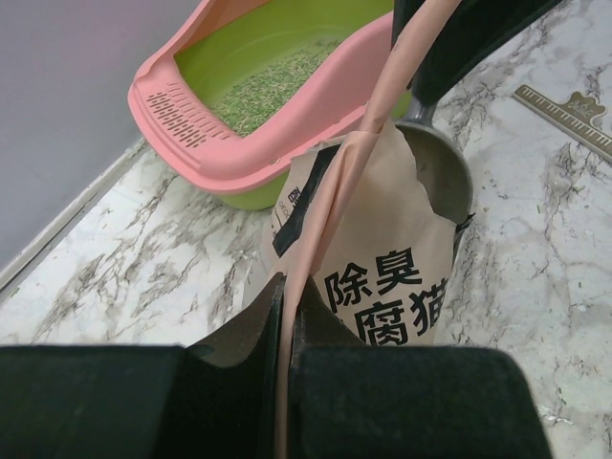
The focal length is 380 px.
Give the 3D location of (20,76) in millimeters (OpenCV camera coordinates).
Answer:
(-319, -174, 410)

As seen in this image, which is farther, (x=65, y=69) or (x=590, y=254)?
(x=65, y=69)

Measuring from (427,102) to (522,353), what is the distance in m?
0.258

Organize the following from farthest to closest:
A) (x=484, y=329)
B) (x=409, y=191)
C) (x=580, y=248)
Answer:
(x=580, y=248) → (x=484, y=329) → (x=409, y=191)

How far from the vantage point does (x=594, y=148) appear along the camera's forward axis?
411mm

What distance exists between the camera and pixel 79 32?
44.2cm

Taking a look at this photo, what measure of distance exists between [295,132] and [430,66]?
0.707 ft

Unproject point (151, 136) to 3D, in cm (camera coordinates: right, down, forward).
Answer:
(-17.6, -10.9, 41.5)

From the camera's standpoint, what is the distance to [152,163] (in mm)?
519

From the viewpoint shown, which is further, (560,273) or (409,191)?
(560,273)

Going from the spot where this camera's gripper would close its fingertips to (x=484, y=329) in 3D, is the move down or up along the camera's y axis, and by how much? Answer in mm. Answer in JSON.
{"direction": "down", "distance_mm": 67}

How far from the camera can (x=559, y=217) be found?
38.0cm

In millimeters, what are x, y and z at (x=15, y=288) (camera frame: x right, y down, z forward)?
(-355, 65, 448)

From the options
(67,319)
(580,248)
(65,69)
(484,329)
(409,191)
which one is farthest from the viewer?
(65,69)

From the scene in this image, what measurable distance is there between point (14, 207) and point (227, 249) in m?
0.274

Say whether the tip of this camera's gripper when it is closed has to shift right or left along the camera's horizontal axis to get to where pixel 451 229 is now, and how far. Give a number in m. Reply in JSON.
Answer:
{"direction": "right", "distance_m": 0.077}

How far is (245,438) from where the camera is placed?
0.194ft

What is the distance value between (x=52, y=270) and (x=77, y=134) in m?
0.178

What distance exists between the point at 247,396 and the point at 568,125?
0.510 metres

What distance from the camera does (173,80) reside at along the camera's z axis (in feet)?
1.511

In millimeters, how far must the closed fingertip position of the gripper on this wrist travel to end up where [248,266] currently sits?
268

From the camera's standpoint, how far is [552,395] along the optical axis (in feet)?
0.993

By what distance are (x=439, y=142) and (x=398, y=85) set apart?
0.080 meters

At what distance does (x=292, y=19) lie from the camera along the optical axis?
0.567 metres

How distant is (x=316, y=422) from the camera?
3.0 cm

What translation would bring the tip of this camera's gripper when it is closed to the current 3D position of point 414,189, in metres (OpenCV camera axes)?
(0.054, -0.038, 0.016)
